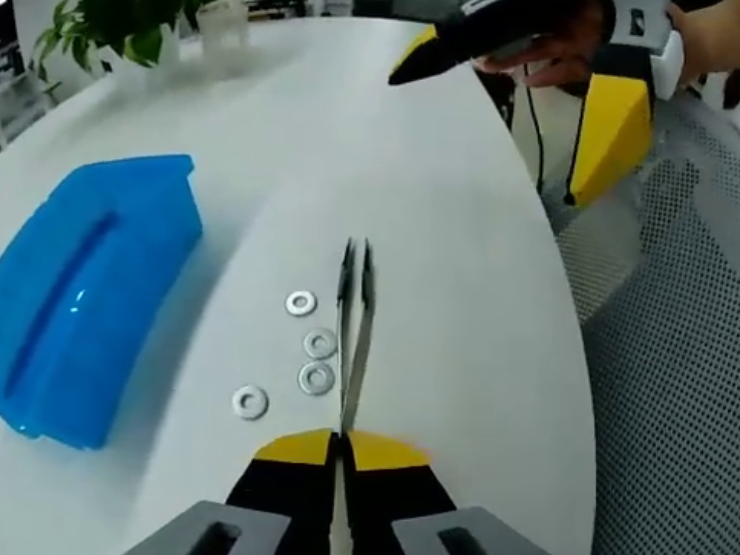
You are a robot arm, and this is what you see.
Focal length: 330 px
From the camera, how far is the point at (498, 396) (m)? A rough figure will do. Maybe 0.14 m.
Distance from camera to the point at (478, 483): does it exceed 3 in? yes
